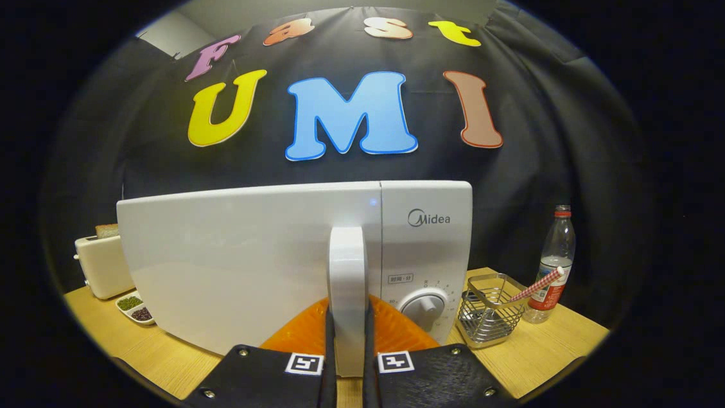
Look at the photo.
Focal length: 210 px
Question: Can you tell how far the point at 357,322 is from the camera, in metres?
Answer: 0.106m.

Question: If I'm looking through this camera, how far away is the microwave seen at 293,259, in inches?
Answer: 5.2in.

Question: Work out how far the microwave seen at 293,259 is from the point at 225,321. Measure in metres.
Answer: 0.109m.

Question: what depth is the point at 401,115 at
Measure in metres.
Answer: 0.484m.

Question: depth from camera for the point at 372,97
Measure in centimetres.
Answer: 48.7cm.

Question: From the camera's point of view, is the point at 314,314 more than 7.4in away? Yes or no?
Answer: No.

